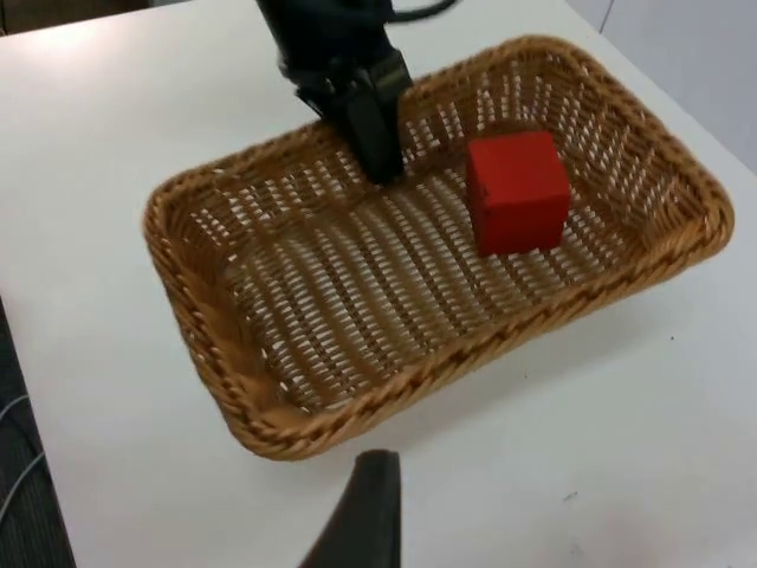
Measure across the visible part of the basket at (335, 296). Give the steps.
Real span ≈ 34.6 cm
Edge pixels: (187, 344), (654, 117)
Apparent span = √((654 - 187)² + (344 - 117)²) = 519 px
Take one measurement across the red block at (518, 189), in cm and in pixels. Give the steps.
Real span ≈ 8.4 cm
Edge pixels: (514, 135), (524, 251)
Apparent span = √((524 - 514)² + (251 - 135)²) = 116 px
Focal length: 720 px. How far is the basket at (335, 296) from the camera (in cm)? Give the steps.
Depth = focal length · real span / apparent span = 720 · 34.6 / 519 = 48.0 cm
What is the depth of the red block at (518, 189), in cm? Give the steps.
Depth = focal length · real span / apparent span = 720 · 8.4 / 116 = 52.1 cm
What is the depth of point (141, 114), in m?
0.693
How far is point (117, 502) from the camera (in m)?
0.471
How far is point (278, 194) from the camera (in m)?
0.538
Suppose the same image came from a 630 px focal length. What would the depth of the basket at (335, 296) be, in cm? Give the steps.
Depth = focal length · real span / apparent span = 630 · 34.6 / 519 = 42.0 cm
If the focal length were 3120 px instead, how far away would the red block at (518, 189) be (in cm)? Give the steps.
Depth = focal length · real span / apparent span = 3120 · 8.4 / 116 = 225.9 cm
